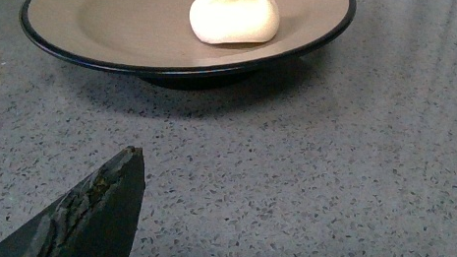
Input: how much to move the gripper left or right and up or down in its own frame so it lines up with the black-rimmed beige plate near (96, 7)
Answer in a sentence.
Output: To center the black-rimmed beige plate near (96, 7) on the tool axis, the gripper moves 13.2 cm left and 3.5 cm down.
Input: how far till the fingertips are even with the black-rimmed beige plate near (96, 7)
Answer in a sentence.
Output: Measured along the approach axis, the fingertips are short of the black-rimmed beige plate by 19.8 cm.
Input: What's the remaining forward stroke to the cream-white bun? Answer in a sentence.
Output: Measured along the approach axis, the fingertips are short of the cream-white bun by 15.5 cm.
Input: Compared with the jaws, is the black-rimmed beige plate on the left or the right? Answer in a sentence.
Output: To grasp the black-rimmed beige plate, the jaws have to slide left.
